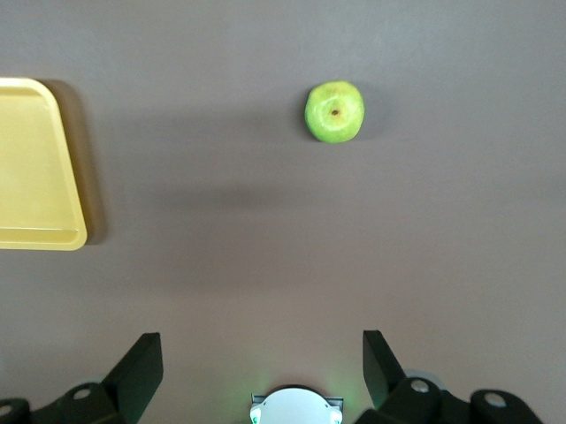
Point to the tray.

x=35, y=168

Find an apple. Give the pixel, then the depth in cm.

x=334, y=112, 41.5cm

